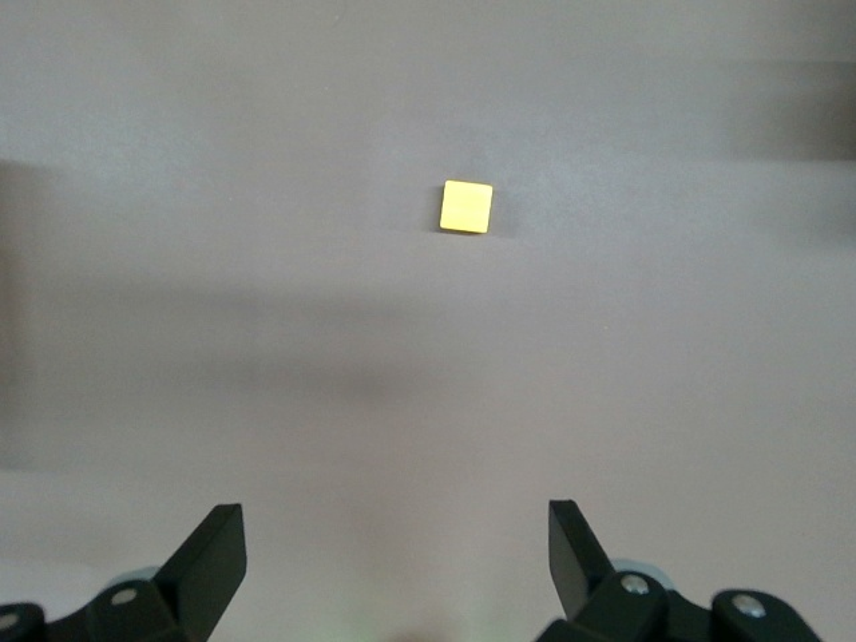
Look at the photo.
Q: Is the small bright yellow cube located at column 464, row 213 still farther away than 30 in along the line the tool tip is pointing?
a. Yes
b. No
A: b.
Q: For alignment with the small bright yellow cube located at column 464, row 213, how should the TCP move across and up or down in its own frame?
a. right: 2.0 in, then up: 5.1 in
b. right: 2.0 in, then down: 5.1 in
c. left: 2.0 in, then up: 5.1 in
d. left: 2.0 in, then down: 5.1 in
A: a.
